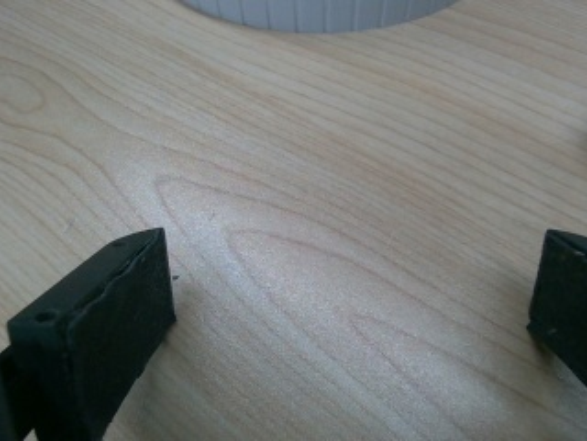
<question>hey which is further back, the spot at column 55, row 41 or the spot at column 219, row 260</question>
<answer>I'd go with the spot at column 55, row 41.</answer>
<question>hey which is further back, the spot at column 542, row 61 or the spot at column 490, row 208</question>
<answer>I'd go with the spot at column 542, row 61.</answer>
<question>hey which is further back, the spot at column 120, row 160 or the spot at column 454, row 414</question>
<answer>I'd go with the spot at column 120, row 160.</answer>
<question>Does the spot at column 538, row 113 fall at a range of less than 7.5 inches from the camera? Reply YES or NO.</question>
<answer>YES</answer>
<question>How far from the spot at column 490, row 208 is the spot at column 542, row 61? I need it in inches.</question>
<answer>It comes to 2.6 inches.</answer>
